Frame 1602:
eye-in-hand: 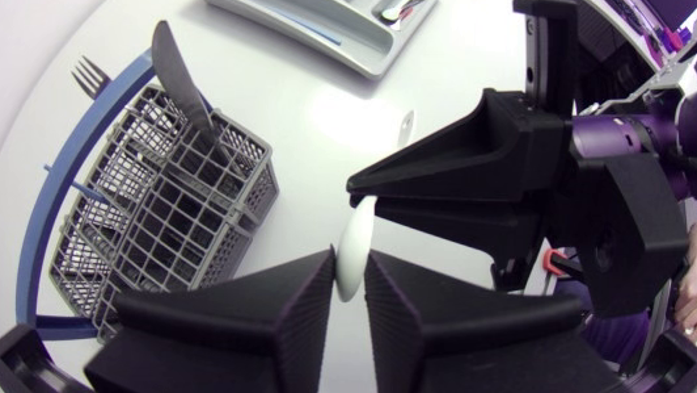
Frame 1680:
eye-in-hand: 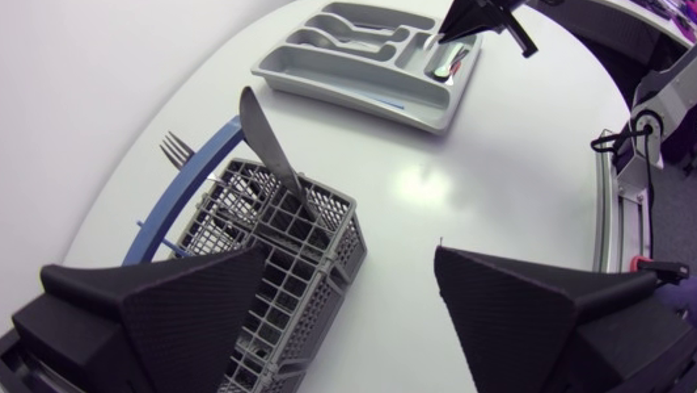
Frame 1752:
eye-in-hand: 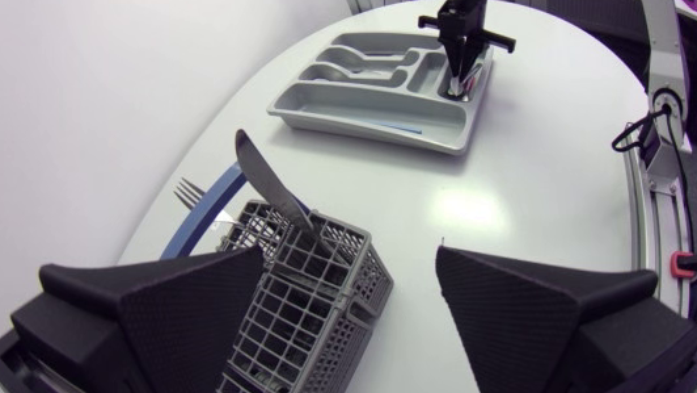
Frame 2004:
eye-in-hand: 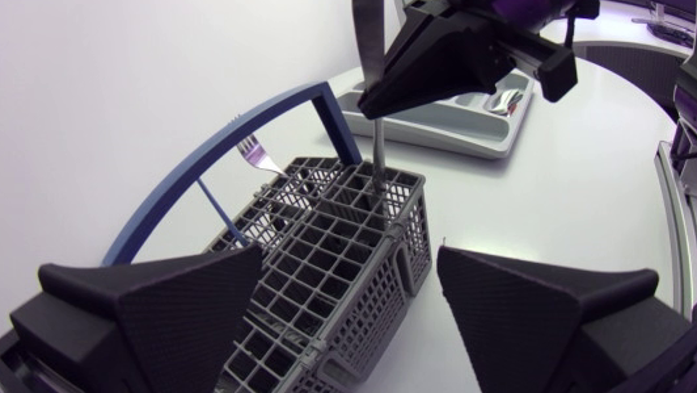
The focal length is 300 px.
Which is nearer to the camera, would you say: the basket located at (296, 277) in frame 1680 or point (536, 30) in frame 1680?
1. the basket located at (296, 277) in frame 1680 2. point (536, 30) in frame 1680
1.
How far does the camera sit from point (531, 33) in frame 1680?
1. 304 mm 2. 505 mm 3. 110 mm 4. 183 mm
2.
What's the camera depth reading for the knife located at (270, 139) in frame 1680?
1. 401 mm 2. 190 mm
2.
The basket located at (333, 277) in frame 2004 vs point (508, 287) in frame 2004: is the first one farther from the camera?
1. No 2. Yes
2.
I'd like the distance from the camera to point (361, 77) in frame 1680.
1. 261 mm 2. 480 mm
2.
